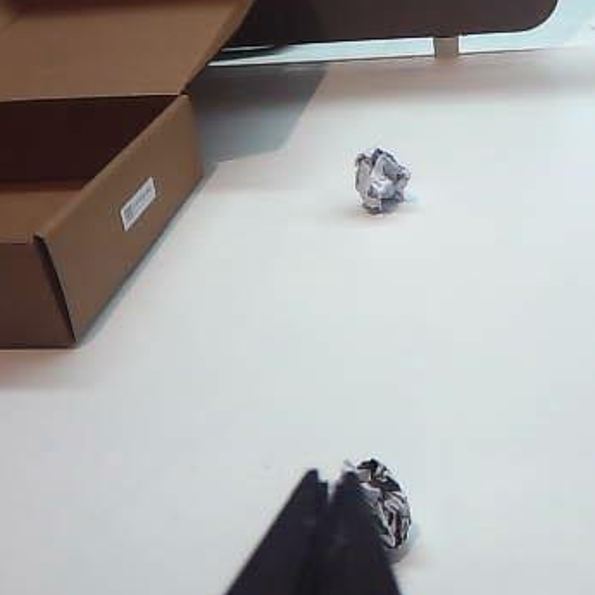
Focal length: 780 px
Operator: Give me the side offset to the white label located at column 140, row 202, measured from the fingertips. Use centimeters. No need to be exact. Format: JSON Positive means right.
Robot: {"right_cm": -15}
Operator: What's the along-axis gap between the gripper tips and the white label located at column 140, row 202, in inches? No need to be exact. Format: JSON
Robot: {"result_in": 12}
